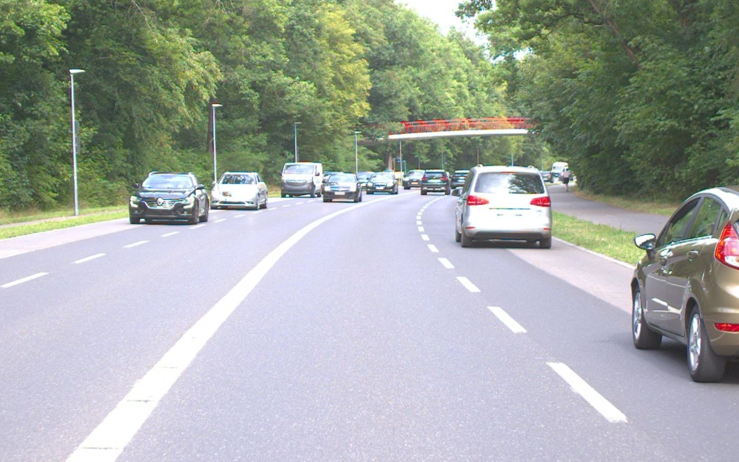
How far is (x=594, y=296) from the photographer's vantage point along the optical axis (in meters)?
22.5

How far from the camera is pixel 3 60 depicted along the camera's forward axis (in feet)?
211

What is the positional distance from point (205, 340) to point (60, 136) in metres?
53.2

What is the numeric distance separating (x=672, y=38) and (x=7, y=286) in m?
56.9

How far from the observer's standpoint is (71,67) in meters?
74.2

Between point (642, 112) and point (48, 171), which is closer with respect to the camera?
point (642, 112)

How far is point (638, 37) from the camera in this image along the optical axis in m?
71.7

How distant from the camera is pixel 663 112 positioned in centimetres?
6413

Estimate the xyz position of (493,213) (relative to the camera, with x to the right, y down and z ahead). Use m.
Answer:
(2.48, -0.35, 36.21)

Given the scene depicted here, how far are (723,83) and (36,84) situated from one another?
2501 cm

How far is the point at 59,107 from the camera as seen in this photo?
67170 mm

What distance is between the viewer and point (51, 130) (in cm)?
6735

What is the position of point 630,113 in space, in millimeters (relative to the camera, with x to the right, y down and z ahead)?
(10841, -4829, 75523)

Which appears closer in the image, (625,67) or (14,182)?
(14,182)

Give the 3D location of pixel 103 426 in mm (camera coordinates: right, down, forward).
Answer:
(-1546, 1132, 10591)

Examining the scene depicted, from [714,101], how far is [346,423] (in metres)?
53.7

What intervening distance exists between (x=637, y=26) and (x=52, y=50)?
23.2 metres

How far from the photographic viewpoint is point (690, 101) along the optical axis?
63.5m

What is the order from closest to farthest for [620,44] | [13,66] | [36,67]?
[13,66]
[36,67]
[620,44]

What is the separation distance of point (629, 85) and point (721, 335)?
216 feet

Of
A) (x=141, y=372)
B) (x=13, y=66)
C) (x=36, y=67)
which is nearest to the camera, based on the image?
(x=141, y=372)

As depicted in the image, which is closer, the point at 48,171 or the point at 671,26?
the point at 48,171

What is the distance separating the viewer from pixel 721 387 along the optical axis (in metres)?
13.2
